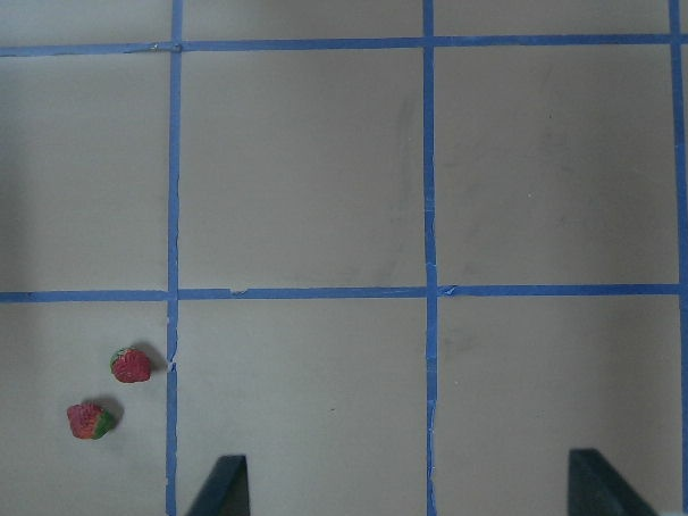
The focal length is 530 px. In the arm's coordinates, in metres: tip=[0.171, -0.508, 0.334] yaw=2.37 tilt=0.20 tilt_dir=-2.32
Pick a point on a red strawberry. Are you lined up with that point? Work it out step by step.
Red strawberry: pixel (129, 363)
Where the gripper would land: (384, 370)
Gap right in the picture ≈ -0.225 m
Gap up in the picture ≈ 0.013 m
Picture right, in the arm's axes = (cos(yaw), sin(yaw)) = (cos(2.37), sin(2.37)) = (-0.717, 0.697)
Picture up, in the arm's axes = (-sin(yaw), cos(yaw)) = (-0.697, -0.717)
Move = gap right * picture right + gap up * picture up = -0.225 * (-0.717, 0.697) + 0.013 * (-0.697, -0.717) = (0.152, -0.166) m
Goal = tip + move = (0.171, -0.508) + (0.152, -0.166) = (0.323, -0.674) m
Distance to move = sqrt(0.152^2 + (-0.166)^2) = 0.225 m
Lined up (within 0.02 m)? 0.225 >= 0.02, so no
